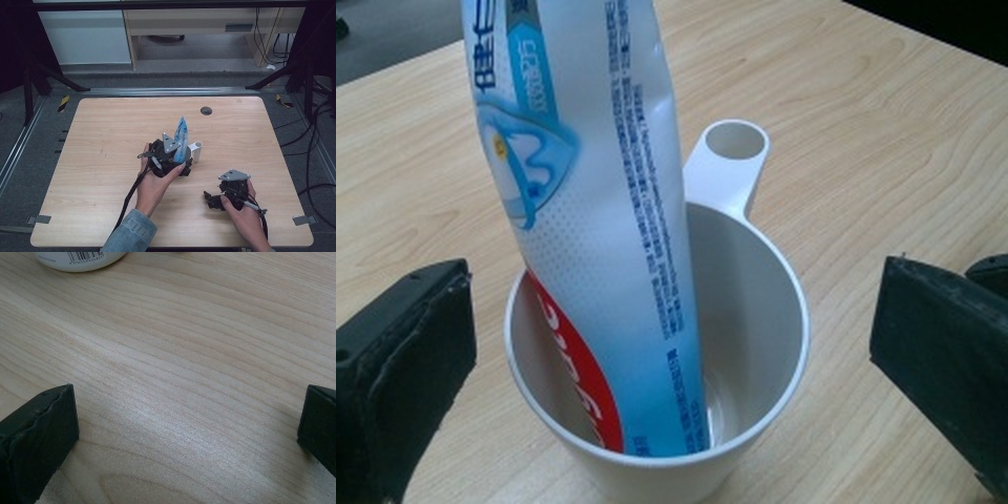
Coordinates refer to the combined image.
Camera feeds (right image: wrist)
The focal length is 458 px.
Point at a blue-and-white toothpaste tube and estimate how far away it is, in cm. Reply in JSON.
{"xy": [599, 180], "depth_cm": 10.3}
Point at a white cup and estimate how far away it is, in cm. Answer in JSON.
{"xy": [765, 316], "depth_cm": 13.5}
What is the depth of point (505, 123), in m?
0.093
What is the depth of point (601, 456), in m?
0.095
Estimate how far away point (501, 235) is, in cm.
26.1
